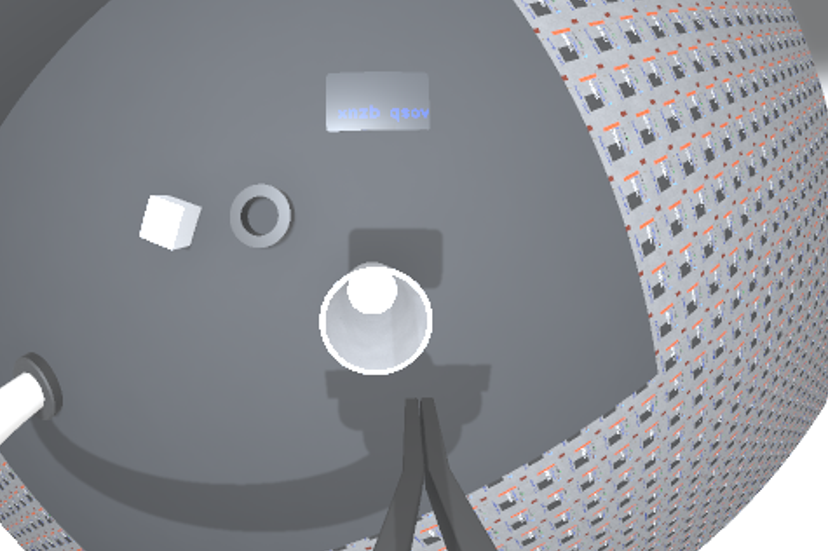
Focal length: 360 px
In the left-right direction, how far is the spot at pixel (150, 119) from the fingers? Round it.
About 23 centimetres to the left, I think.

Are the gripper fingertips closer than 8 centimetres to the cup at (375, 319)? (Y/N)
N

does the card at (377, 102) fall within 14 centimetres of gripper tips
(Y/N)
N

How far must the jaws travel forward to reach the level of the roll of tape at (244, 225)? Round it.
Still 18 centimetres.

